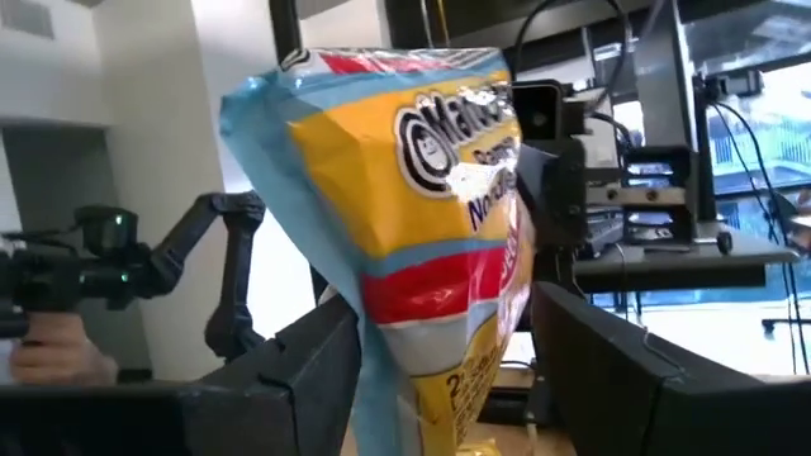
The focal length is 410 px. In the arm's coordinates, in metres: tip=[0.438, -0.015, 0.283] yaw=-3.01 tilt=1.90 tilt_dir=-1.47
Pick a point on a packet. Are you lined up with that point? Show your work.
Packet: pixel (406, 190)
Where the gripper would land if it went straight down: (459, 360)
Offset right in the picture ~ -0.009 m
Offset up in the picture ~ -0.017 m (measured parallel to the ground, though from here the point appears above the landing spot)
Picture right, in the arm's axes = (cos(yaw), sin(yaw)) = (cos(-3.01), sin(-3.01)) = (-0.991, -0.131)
Picture up, in the arm's axes = (-sin(yaw), cos(yaw)) = (0.131, -0.991)
Move = offset right * picture right + offset up * picture up = -0.009 * (-0.991, -0.131) + (-0.017) * (0.131, -0.991) = (0.007, 0.018) m
New position = tip + move = (0.438, -0.015) + (0.007, 0.018) = (0.445, 0.003) m
Length of the move = sqrt(0.007**2 + 0.018**2) = 0.019 m
Lined up (within 0.02 m)? 0.019 < 0.02, so yes
